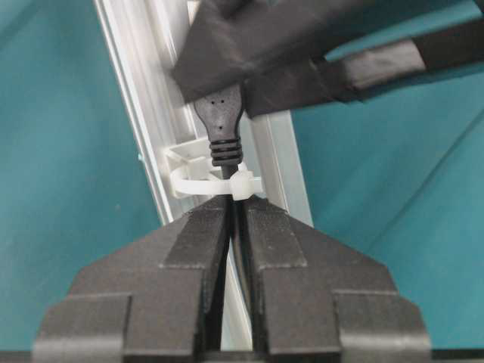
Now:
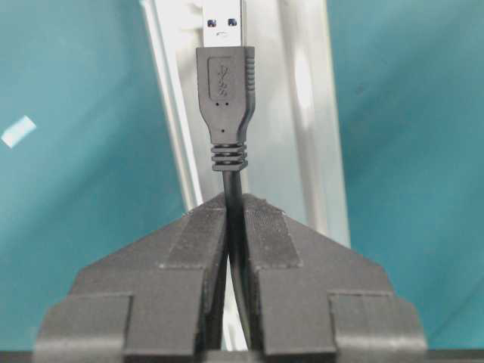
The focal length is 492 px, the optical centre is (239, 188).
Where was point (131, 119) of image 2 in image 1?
out of view
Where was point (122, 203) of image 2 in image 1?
[45, 59]
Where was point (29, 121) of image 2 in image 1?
out of view
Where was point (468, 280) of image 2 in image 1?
[428, 153]
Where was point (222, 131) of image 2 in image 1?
moved
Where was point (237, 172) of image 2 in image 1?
moved
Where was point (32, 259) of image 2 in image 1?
out of view
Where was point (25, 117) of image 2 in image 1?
out of view
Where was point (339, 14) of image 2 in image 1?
out of view
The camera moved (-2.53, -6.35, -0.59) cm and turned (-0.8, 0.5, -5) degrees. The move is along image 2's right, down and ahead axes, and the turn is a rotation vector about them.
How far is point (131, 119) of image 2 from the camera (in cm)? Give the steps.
In image 1: out of view, so can't triangulate
Estimated depth ≈ 18.3 cm
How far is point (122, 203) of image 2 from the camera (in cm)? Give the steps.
In image 1: (45, 59)
Lens distortion: small
Corrected for the turn = (45, 59) rotated by (0.8, -0.5, 5) degrees = (52, 34)
Parallax in y = 34 - 203 = -169 px
Pixels from centre = 34 - 188 = -154 px
Depth = (focal length * move down - pixels from centre * move ahead) / parallax = (492 * (-6.35) - (-154) * (-0.59)) / (-169) = (-3124.2 - 90.86) / (-169) = -3215.06 / (-169) = 19.0 cm
